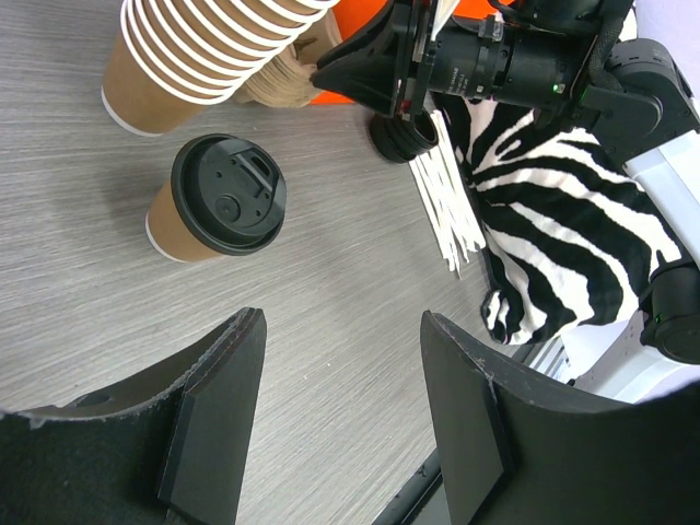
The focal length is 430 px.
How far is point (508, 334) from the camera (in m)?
0.738
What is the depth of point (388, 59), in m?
0.327
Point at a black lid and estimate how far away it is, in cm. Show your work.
Position in the image: (230, 188)
Endpoints: (228, 135), (228, 254)
Size in the image = 254 - 135 = 119 px
Physical size ≈ 8.5 cm
Depth = focal length * physical size / size in the image = 430 * 8.5 / 119 = 30.7 cm
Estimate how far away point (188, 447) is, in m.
0.078
